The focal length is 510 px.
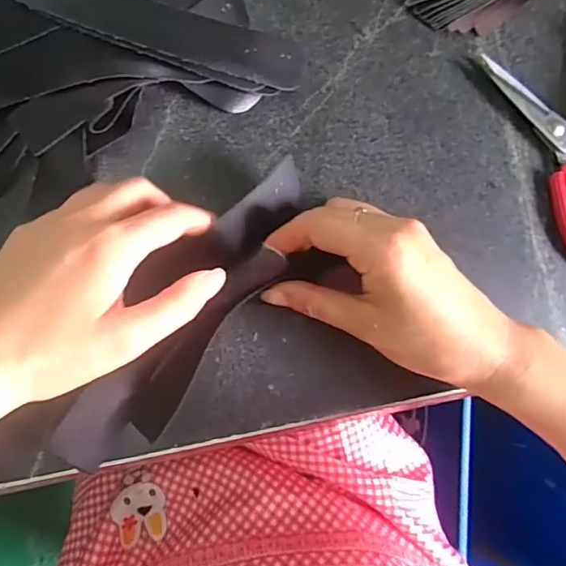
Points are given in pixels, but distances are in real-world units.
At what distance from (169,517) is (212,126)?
0.30 metres

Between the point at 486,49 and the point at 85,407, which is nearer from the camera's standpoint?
the point at 85,407

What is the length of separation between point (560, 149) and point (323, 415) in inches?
9.41

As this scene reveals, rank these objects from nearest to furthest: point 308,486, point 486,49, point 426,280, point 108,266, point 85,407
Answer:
point 108,266 → point 426,280 → point 85,407 → point 486,49 → point 308,486

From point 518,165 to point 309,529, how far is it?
0.29m

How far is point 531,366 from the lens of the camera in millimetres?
273

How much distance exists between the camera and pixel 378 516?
1.368ft

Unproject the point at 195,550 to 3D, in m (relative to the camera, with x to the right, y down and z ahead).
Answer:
(-0.064, 0.184, 0.386)

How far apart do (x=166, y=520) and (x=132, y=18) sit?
0.36m

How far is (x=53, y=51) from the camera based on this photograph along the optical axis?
0.29m

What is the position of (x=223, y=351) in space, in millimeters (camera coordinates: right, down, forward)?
(-38, 40, 322)

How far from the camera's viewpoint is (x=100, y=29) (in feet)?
0.90

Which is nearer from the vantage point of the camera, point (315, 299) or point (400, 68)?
point (315, 299)

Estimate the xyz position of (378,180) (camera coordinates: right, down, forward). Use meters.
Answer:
(0.062, -0.070, 0.342)

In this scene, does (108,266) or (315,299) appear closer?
(108,266)

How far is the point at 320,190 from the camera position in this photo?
33.4 cm

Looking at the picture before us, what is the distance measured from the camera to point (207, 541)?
1.273ft

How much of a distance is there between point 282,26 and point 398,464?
0.36 m

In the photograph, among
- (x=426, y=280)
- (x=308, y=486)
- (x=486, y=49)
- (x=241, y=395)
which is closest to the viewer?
(x=426, y=280)

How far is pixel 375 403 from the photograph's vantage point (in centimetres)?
33.7

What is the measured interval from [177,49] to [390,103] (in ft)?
0.49

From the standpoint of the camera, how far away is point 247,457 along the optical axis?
0.42 meters

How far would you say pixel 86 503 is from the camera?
441 mm
